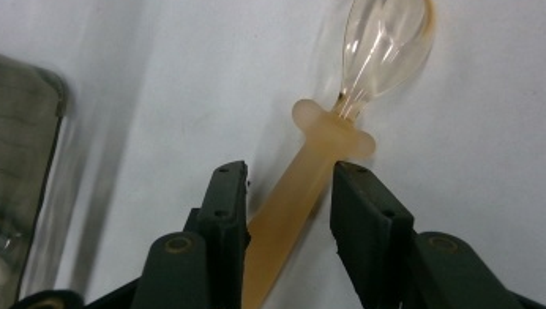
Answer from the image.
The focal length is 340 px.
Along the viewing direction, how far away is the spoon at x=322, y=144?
Looking through the camera, the spoon at x=322, y=144 is about 9.0 centimeters away.
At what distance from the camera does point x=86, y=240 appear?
The range from the camera to point x=86, y=240 is 12.3 centimeters.
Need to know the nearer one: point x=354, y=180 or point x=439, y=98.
Comparing point x=354, y=180 and point x=439, y=98, the smaller distance from the camera belongs to point x=354, y=180.
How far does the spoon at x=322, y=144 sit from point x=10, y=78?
Between point x=10, y=78 and the spoon at x=322, y=144, the distance is 9.1 centimeters.
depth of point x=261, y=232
The depth at point x=261, y=232 is 9.3 centimeters.
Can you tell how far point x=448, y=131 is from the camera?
The z-distance from the camera to point x=448, y=131 is 11.0 centimeters.
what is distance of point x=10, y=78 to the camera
Seen from the camera, point x=10, y=78 lies at a depth of 9.7 centimeters.
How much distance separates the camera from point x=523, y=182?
Point x=523, y=182 lies at roughly 10.8 centimeters from the camera.
